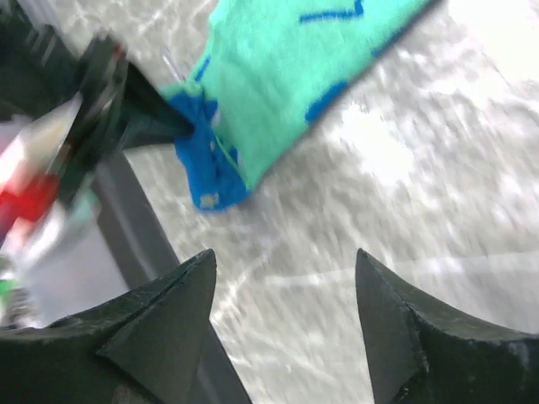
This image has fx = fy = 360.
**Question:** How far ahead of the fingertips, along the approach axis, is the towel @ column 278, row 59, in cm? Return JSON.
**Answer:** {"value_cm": 18.8}

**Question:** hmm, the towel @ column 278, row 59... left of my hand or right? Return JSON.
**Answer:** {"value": "left"}

